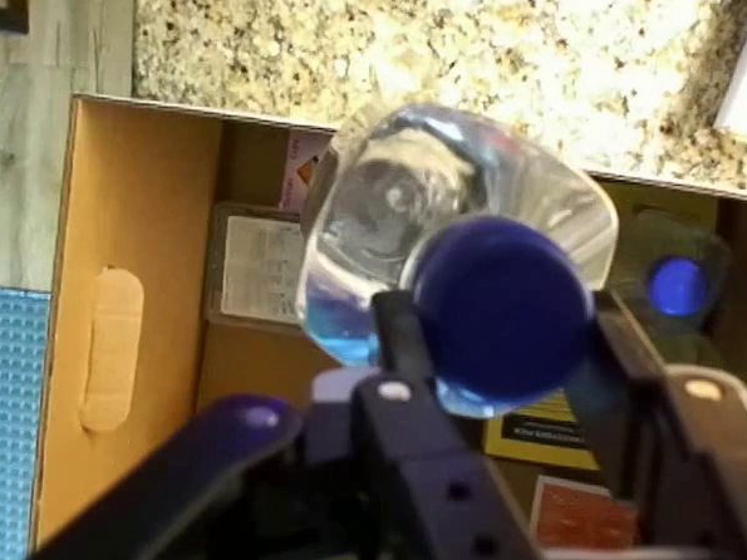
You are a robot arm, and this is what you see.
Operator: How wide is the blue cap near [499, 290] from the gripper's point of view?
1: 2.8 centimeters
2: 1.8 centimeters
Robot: 1: 2.8 centimeters
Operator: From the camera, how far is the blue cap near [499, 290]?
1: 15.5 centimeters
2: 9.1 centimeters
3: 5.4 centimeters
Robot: 1: 15.5 centimeters
